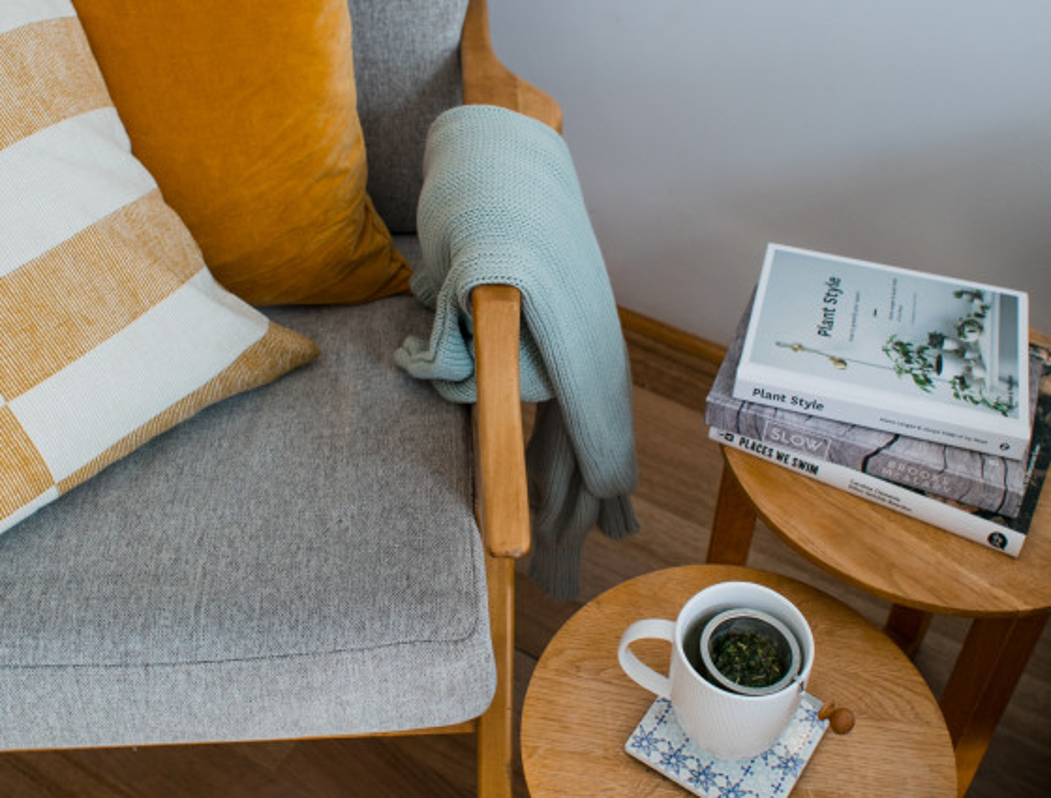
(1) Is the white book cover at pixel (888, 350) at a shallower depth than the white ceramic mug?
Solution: No
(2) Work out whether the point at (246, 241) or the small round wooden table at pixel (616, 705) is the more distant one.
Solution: The point at (246, 241)
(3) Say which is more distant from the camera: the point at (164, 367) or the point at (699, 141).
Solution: The point at (699, 141)
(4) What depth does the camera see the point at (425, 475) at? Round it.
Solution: 136 centimeters
